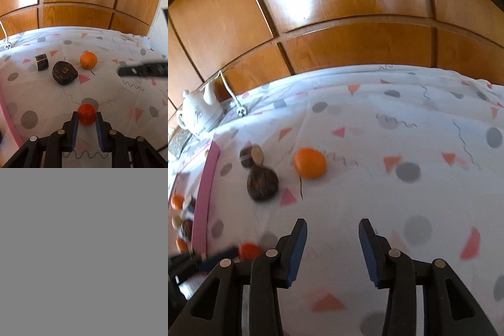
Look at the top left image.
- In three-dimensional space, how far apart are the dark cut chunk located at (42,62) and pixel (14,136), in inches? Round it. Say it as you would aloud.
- six inches
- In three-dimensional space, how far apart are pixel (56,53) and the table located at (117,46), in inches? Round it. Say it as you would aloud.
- nine inches
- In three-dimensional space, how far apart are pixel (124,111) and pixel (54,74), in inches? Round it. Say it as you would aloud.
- six inches
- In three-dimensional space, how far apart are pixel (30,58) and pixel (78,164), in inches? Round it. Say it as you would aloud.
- eleven inches
